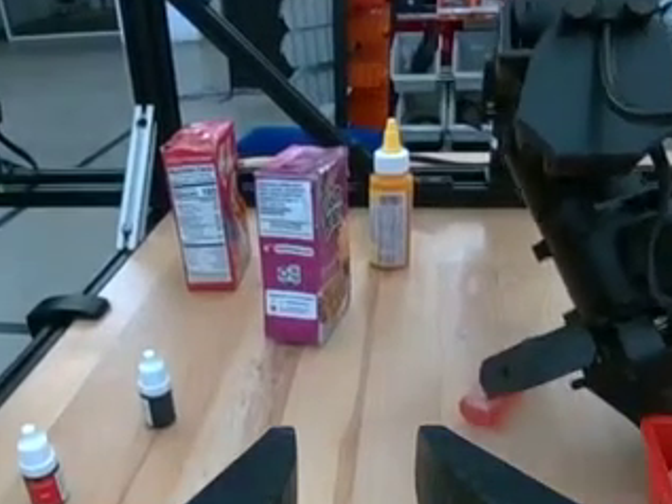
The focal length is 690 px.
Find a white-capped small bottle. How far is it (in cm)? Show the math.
Pixel: (153, 375)
Opposite edges: (148, 349), (161, 427)
Apparent size = sqrt((161 - 148)**2 + (427 - 349)**2) = 79 px
True size ~ 4.8 cm
Distance from the camera = focal length * true size / apparent size = 690 * 4.8 / 79 = 41.9 cm
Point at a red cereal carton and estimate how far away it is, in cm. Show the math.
Pixel: (196, 153)
Opposite edges: (195, 123), (220, 288)
Apparent size = sqrt((220 - 195)**2 + (288 - 123)**2) = 167 px
True size ~ 13.0 cm
Distance from the camera = focal length * true size / apparent size = 690 * 13.0 / 167 = 53.7 cm
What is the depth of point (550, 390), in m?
0.422
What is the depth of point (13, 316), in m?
2.343
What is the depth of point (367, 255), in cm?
60.7
